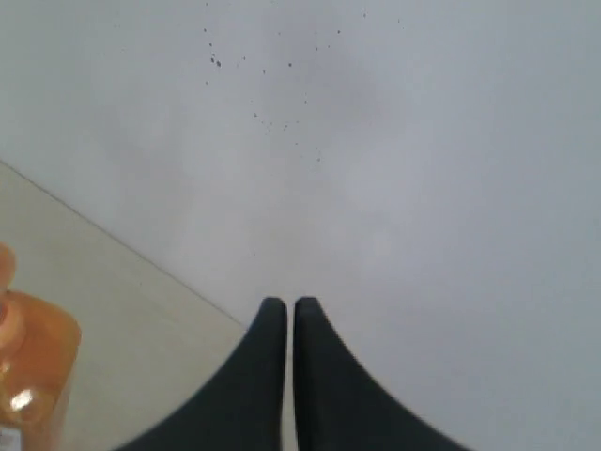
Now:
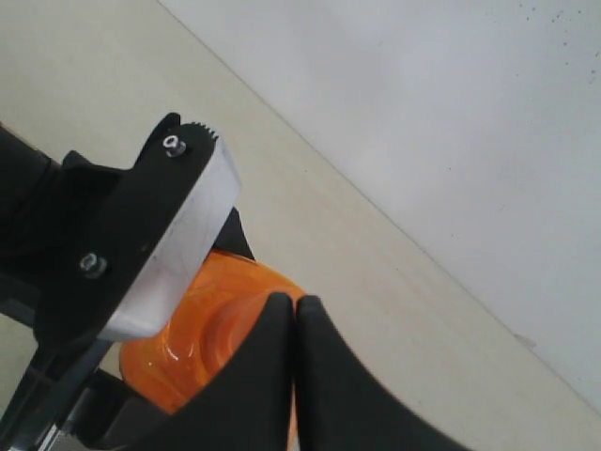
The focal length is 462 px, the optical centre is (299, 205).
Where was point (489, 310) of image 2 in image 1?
hidden
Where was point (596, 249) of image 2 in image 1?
[355, 299]
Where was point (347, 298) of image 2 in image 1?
[174, 398]
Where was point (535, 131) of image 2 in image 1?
[288, 218]
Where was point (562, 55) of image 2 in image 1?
[285, 161]
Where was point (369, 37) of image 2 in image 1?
[163, 169]
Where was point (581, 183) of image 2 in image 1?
[328, 250]
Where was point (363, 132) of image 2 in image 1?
[178, 247]
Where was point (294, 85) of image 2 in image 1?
[116, 218]
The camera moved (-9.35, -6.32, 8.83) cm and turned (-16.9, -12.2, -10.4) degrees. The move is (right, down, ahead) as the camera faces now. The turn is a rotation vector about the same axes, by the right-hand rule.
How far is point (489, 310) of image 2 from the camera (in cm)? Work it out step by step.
In image 1: hidden, so can't triangulate
Depth ≈ 51.7 cm
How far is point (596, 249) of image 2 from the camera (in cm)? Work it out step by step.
In image 1: (355, 299)
Lens distortion: small
Without the rotation = (355, 299) rotated by (16.9, 12.2, 10.4) degrees = (451, 181)
Shift in x = 451 - 596 = -145 px
Pixels from centre = 451 - 299 = 152 px
Depth = (focal length × move right - pixels from centre × move ahead) / shift = (462 × (-9.35) - 152 × 8.83) / (-145) = (-4319.7 - 1342.16) / (-145) = -5661.86 / (-145) = 39.0 cm
